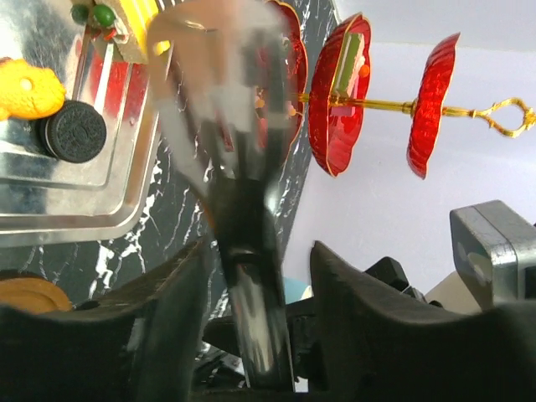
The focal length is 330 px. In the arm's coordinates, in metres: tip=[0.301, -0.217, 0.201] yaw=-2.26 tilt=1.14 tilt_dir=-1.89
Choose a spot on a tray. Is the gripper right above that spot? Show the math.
Tray: pixel (76, 221)
Spot straight below the gripper: (18, 169)
Offset right in the picture: about 0.023 m
Offset up in the picture: about -0.055 m
Picture right, in the arm's axes = (cos(yaw), sin(yaw)) = (cos(-2.26), sin(-2.26)) = (-0.636, -0.772)
Picture up, in the arm's axes = (-sin(yaw), cos(yaw)) = (0.772, -0.636)
Move = offset right * picture right + offset up * picture up = 0.023 * (-0.636, -0.772) + (-0.055) * (0.772, -0.636) = (-0.057, 0.017) m
New position = tip + move = (0.301, -0.217) + (-0.057, 0.017) = (0.244, -0.200) m
Distance to move = sqrt((-0.057)^2 + 0.017^2) = 0.059 m
Lined up (within 0.02 m)? 0.059 >= 0.02, so no
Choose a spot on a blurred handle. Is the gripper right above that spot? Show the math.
Blurred handle: pixel (246, 202)
Spot straight below the gripper: (18, 169)
Offset right in the picture: about -0.021 m, ignoring height (the point only appears right of the landing spot because of the viewpoint)
Offset up in the picture: about 0.035 m, ignoring height (the point only appears below the landing spot because of the viewpoint)
Picture right, in the arm's axes = (cos(yaw), sin(yaw)) = (cos(-2.26), sin(-2.26)) = (-0.636, -0.772)
Picture up, in the arm's axes = (-sin(yaw), cos(yaw)) = (0.772, -0.636)
Move = offset right * picture right + offset up * picture up = -0.021 * (-0.636, -0.772) + 0.035 * (0.772, -0.636) = (0.040, -0.006) m
New position = tip + move = (0.301, -0.217) + (0.040, -0.006) = (0.341, -0.223) m
Distance to move = sqrt(0.040^2 + (-0.006)^2) = 0.040 m
Lined up (within 0.02 m)? 0.040 >= 0.02, so no
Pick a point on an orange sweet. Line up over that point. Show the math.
Orange sweet: pixel (24, 89)
Spot straight below the gripper: (18, 169)
Offset right in the picture: about 0.013 m
Offset up in the picture: about 0.052 m
Picture right, in the arm's axes = (cos(yaw), sin(yaw)) = (cos(-2.26), sin(-2.26)) = (-0.636, -0.772)
Picture up, in the arm's axes = (-sin(yaw), cos(yaw)) = (0.772, -0.636)
Move = offset right * picture right + offset up * picture up = 0.013 * (-0.636, -0.772) + 0.052 * (0.772, -0.636) = (0.032, -0.043) m
New position = tip + move = (0.301, -0.217) + (0.032, -0.043) = (0.333, -0.260) m
Distance to move = sqrt(0.032^2 + (-0.043)^2) = 0.054 m
Lined up to begin with (within 0.02 m)? 0.054 >= 0.02, so no
